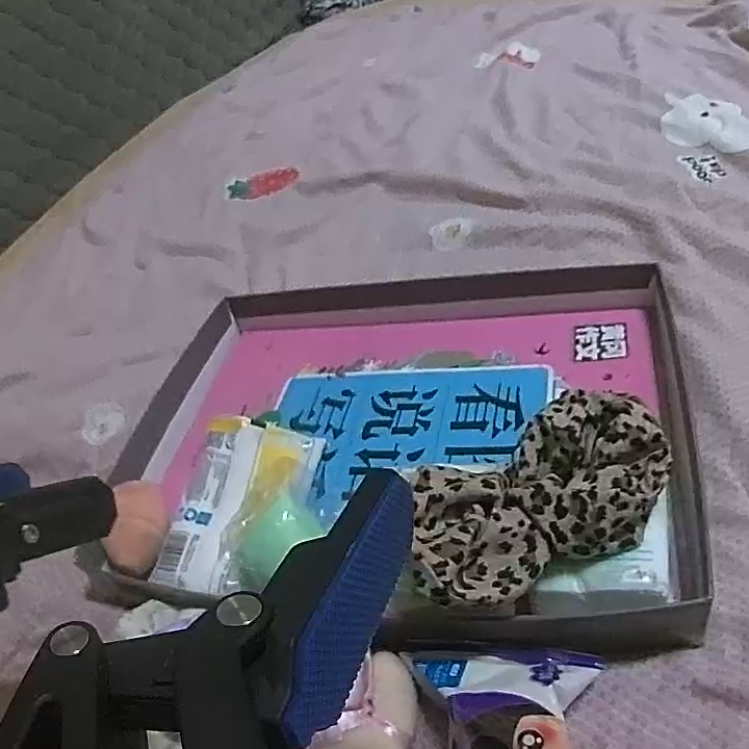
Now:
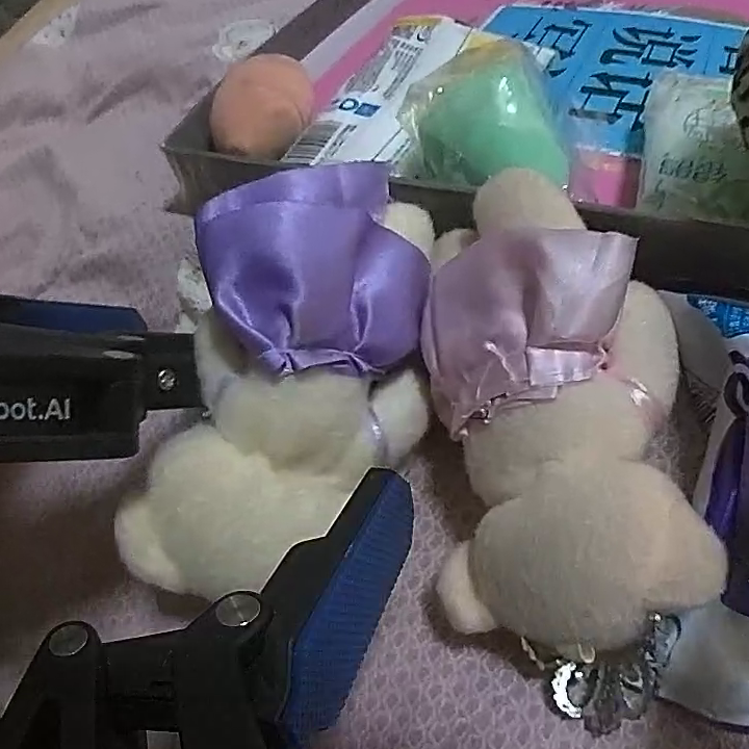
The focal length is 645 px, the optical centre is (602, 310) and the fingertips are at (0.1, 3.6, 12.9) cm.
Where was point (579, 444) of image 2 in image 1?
out of view
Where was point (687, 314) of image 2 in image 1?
[415, 673]
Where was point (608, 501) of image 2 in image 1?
out of view
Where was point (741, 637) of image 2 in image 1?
out of view
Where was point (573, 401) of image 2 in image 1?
[352, 741]
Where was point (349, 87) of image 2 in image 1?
[188, 495]
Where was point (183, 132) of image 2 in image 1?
[87, 554]
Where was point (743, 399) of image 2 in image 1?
[452, 722]
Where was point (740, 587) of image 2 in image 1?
out of view
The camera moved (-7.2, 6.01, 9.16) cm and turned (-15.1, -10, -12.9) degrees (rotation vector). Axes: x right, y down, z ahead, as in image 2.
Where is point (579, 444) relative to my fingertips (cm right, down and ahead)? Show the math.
In image 1: out of view, so can't triangulate
Estimated depth ≈ 12.7 cm
Right of the camera = (x − centre x) × depth ÷ focal length = (579 − 602) × 12.7 ÷ 645 = -0.5 cm
Down from the camera = (y − centre y) × depth ÷ focal length = (444 − 310) × 12.7 ÷ 645 = 2.6 cm
Offset = (right, down, depth) − fingertips = (-0.5, 2.6, 12.7) − (0.1, 3.6, 12.9) = (-0.6, -1.0, -0.2) cm
Would closing now pinch that exact spot? yes
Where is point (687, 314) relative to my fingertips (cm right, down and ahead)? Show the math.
In image 1: (415, 673)
Lens distortion: too large to triangulate
Estimated depth ≈ 15.2 cm
Right of the camera = (x − centre x) × depth ÷ focal length = (687 − 602) × 15.2 ÷ 645 = 2.0 cm
Down from the camera = (y − centre y) × depth ÷ focal length = (314 − 310) × 15.2 ÷ 645 = 0.1 cm
Offset = (right, down, depth) − fingertips = (2.0, 0.1, 15.2) − (0.1, 3.6, 12.9) = (1.9, -3.5, 2.3) cm
Would closing now pinch that exact spot? no
